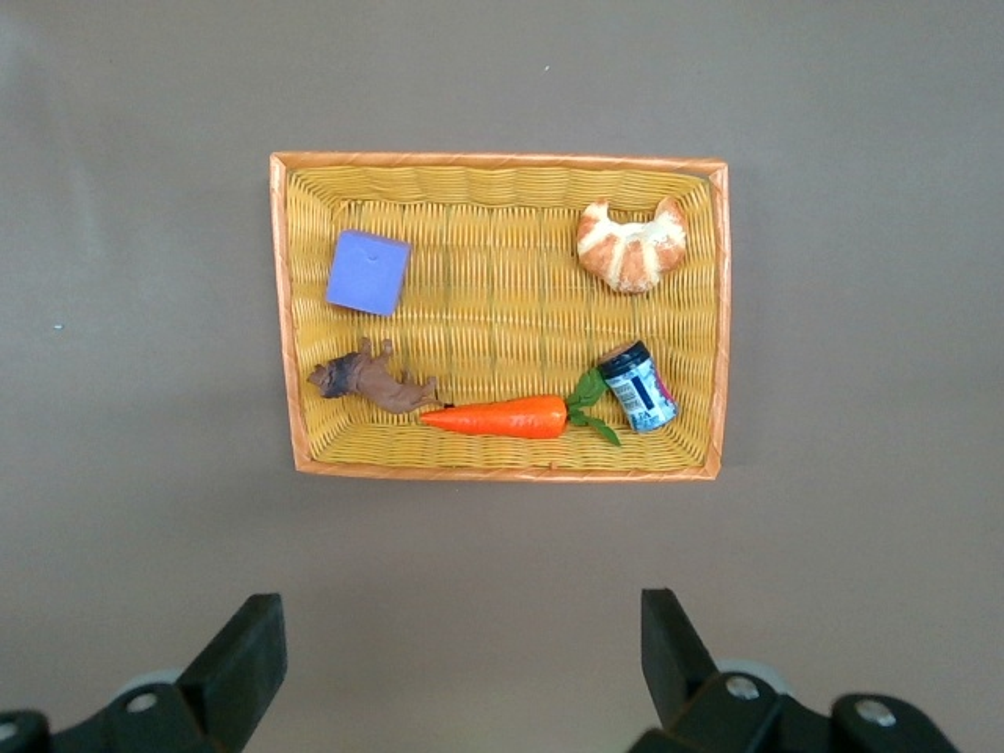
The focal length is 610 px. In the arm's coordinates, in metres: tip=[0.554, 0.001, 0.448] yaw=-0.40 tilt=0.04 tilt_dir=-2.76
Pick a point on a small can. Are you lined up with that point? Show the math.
Small can: pixel (629, 372)
Going straight down, the gripper lands at: (503, 374)
Gap right in the image ≈ 0.118 m
Gap up in the image ≈ 0.006 m
Image right, in the arm's axes = (cos(yaw), sin(yaw)) = (cos(-0.40), sin(-0.40)) = (0.921, -0.389)
Image up, in the arm's axes = (-sin(yaw), cos(yaw)) = (0.389, 0.921)
Move = gap right · image right + gap up · image up = 0.118 · (0.921, -0.389) + 0.006 · (0.389, 0.921) = (0.111, -0.040) m
Goal = tip + move = (0.554, 0.001) + (0.111, -0.040) = (0.665, -0.039) m
Distance to move = √(0.111² + (-0.040)²) = 0.118 m
Lined up (within 0.02 m)? 0.118 ≥ 0.02, so no
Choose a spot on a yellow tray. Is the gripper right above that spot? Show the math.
Yellow tray: pixel (504, 317)
Going straight down, the gripper lands at: (503, 374)
Gap right in the image ≈ 0.003 m
Gap up in the image ≈ 0.055 m
Image right, in the arm's axes = (cos(yaw), sin(yaw)) = (cos(-0.40), sin(-0.40)) = (0.921, -0.389)
Image up, in the arm's axes = (-sin(yaw), cos(yaw)) = (0.389, 0.921)
Move = gap right · image right + gap up · image up = 0.003 · (0.921, -0.389) + 0.055 · (0.389, 0.921) = (0.024, 0.049) m
Goal = tip + move = (0.554, 0.001) + (0.024, 0.049) = (0.578, 0.050) m
Distance to move = √(0.024² + 0.049²) = 0.055 m
Lined up (within 0.02 m)? 0.055 ≥ 0.02, so no
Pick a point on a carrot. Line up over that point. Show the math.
Carrot: pixel (538, 416)
Going straight down, the gripper lands at: (503, 374)
Gap right in the image ≈ 0.035 m
Gap up in the image ≈ -0.037 m
Image right, in the arm's axes = (cos(yaw), sin(yaw)) = (cos(-0.40), sin(-0.40)) = (0.921, -0.389)
Image up, in the arm's axes = (-sin(yaw), cos(yaw)) = (0.389, 0.921)
Move = gap right · image right + gap up · image up = 0.035 · (0.921, -0.389) + (-0.037) · (0.389, 0.921) = (0.018, -0.048) m
Goal = tip + move = (0.554, 0.001) + (0.018, -0.048) = (0.572, -0.047) m
Distance to move = √(0.018² + (-0.048)²) = 0.051 m
Already lined up (within 0.02 m)? 0.051 ≥ 0.02, so no
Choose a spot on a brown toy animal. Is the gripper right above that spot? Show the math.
Brown toy animal: pixel (356, 372)
Going straight down, the gripper lands at: (503, 374)
Gap right in the image ≈ -0.131 m
Gap up in the image ≈ 0.010 m
Image right, in the arm's axes = (cos(yaw), sin(yaw)) = (cos(-0.40), sin(-0.40)) = (0.921, -0.389)
Image up, in the arm's axes = (-sin(yaw), cos(yaw)) = (0.389, 0.921)
Move = gap right · image right + gap up · image up = -0.131 · (0.921, -0.389) + 0.010 · (0.389, 0.921) = (-0.117, 0.060) m
Goal = tip + move = (0.554, 0.001) + (-0.117, 0.060) = (0.437, 0.061) m
Distance to move = √((-0.117)² + 0.060²) = 0.131 m
Lined up (within 0.02 m)? 0.131 ≥ 0.02, so no
